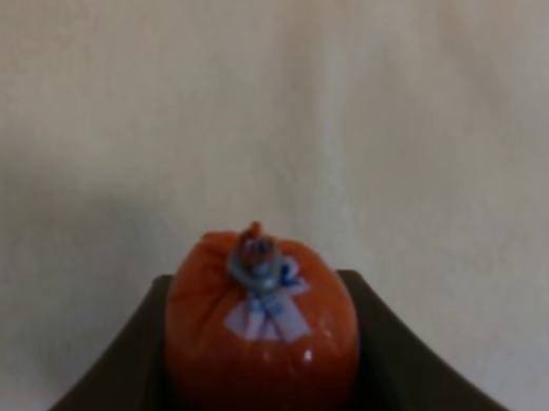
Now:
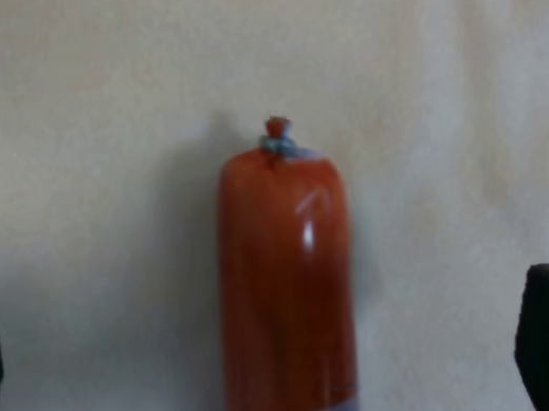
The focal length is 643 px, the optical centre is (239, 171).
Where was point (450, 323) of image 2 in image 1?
[414, 173]
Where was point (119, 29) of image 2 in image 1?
out of view
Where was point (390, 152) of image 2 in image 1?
[355, 15]
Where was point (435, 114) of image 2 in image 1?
out of view
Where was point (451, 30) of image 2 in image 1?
out of view
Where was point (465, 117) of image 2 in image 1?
out of view
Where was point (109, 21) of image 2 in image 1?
out of view
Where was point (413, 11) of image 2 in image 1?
out of view
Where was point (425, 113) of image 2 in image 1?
out of view
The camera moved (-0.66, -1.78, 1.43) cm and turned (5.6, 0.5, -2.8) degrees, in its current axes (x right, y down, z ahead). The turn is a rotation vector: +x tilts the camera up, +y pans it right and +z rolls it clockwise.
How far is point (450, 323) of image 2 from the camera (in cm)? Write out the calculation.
Same point in image 1: (414, 173)
Lens distortion: small
Without the rotation = (414, 173) rotated by (-5.6, -0.5, 2.8) degrees = (407, 244)
Disparity in y = 244 - 323 = -79 px
Pixels from centre = 244 - 171 = 73 px
Depth = (focal length × move down - pixels from centre × move ahead) / disparity = (643 × (-1.78) - 73 × 1.43) / (-79) = (-1144.54 - 104.39) / (-79) = -1248.93 / (-79) = 15.8 cm
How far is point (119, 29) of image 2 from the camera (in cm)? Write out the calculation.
Same point in image 1: out of view, so can't triangulate
Depth by eye ≈ 15.0 cm
